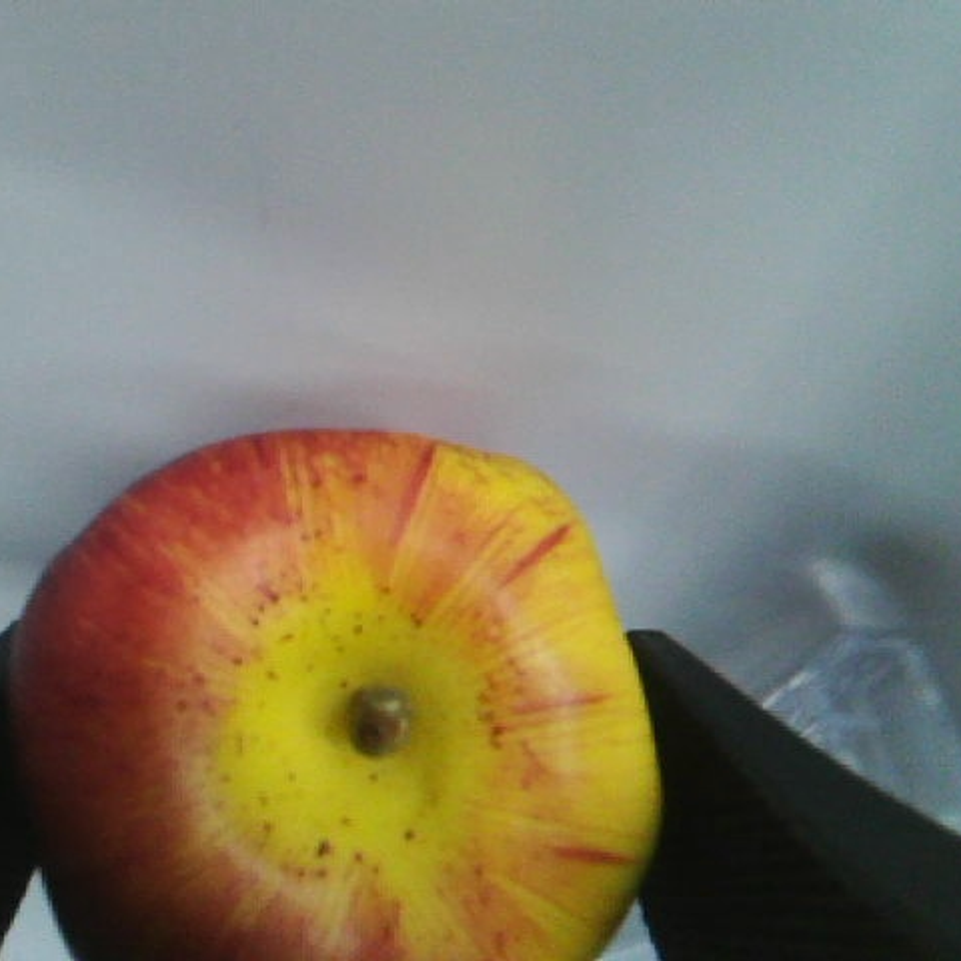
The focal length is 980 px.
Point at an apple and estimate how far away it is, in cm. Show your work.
Position in the image: (331, 719)
Endpoints: (11, 695), (641, 695)
Size in the image = 641 - 11 = 630 px
Real size: about 6.1 cm
Depth = focal length * real size / size in the image = 980 * 6.1 / 630 = 9.5 cm
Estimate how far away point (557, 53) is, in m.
0.110
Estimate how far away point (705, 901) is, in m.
0.094
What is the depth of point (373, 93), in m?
0.111
